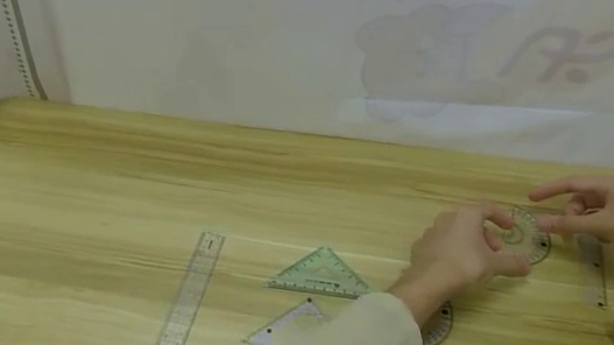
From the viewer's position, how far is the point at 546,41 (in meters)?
0.60

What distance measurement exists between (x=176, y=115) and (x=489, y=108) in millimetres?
384

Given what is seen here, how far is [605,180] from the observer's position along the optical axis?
2.007 feet

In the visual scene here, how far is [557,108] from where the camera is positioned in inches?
26.19

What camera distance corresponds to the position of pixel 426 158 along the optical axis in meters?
0.69

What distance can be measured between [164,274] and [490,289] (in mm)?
325

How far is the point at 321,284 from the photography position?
574 mm

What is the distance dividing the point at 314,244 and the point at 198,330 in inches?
6.21

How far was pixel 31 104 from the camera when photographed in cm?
67.9

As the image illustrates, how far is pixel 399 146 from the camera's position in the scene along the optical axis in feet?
2.30

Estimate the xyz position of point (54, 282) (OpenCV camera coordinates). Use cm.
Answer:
(-25.1, 12.1, 53.4)

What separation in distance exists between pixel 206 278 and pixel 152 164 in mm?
178

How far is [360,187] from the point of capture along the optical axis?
25.89 inches

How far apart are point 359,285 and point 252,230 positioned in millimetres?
128

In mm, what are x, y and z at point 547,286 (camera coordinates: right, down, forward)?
(242, 125, 601)

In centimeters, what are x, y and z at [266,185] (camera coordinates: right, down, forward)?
(-4.8, 1.6, 64.5)

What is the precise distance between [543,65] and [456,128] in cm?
12.4

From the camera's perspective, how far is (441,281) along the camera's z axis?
478 mm
